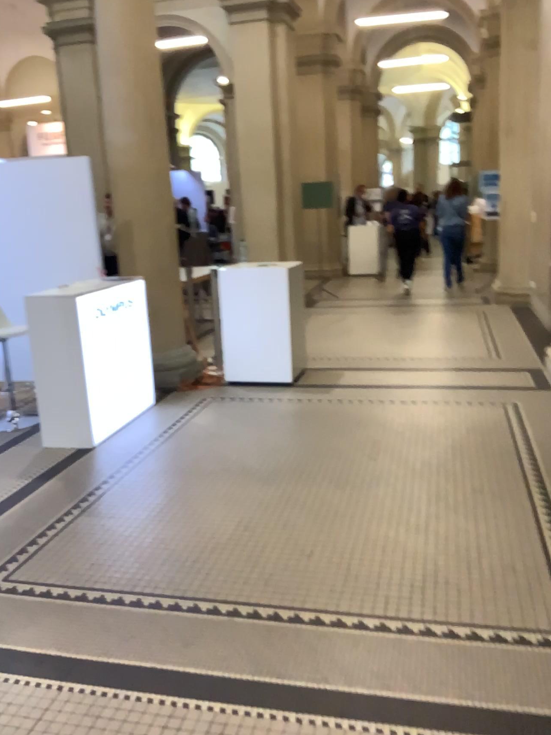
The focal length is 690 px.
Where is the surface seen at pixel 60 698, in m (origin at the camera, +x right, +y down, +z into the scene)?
(-0.69, 1.06, 2.23)

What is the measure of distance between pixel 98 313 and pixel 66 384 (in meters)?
0.52

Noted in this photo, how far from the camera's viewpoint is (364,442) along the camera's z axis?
4.39 meters

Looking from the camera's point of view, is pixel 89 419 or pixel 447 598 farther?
pixel 89 419

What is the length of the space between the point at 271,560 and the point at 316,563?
0.20 metres

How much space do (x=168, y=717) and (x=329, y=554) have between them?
1.09m

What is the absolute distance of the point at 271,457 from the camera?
13.8ft

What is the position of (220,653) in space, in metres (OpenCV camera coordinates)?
(-0.19, 0.98, 2.39)

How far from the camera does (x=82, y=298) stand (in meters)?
4.43

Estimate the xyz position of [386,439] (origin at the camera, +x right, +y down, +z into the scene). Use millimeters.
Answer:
(711, 456, 4418)

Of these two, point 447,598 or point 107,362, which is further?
point 107,362

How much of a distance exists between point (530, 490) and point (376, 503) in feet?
2.61

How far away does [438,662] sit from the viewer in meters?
2.28

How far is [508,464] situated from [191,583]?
1992 mm

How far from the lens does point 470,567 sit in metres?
2.86

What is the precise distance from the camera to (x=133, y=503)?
144 inches

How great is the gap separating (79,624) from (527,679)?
5.19ft

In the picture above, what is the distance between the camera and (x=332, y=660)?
2.32 metres

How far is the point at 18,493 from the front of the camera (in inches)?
153

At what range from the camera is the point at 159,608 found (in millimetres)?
2674
